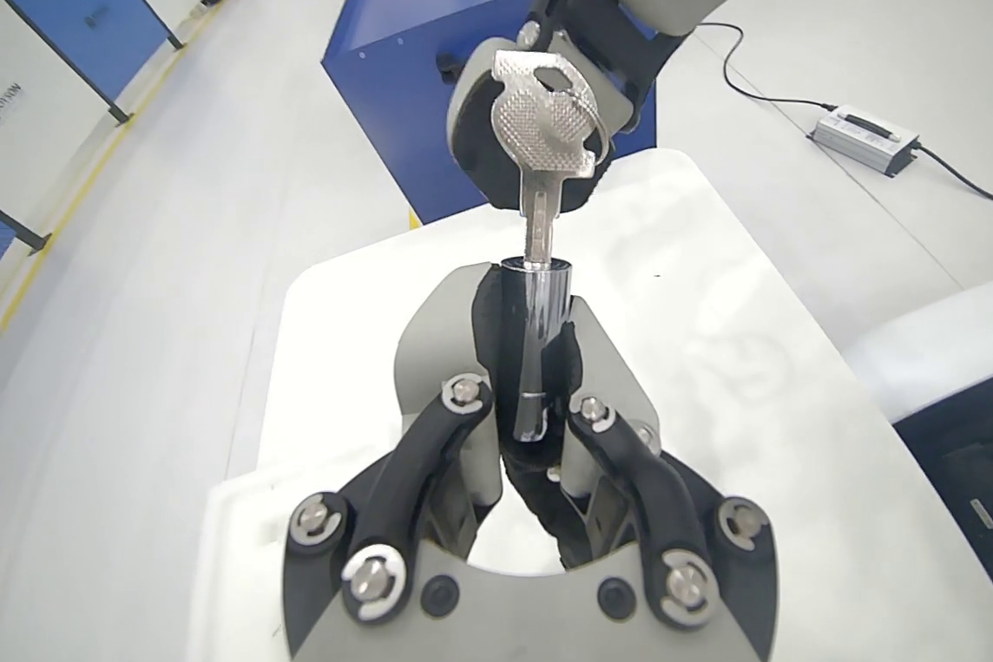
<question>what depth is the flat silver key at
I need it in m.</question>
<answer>0.101 metres</answer>
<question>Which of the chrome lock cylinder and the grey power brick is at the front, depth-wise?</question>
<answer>the chrome lock cylinder</answer>
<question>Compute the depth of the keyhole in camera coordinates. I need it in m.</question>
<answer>0.114 metres</answer>
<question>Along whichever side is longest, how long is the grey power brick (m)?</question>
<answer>0.285 metres</answer>
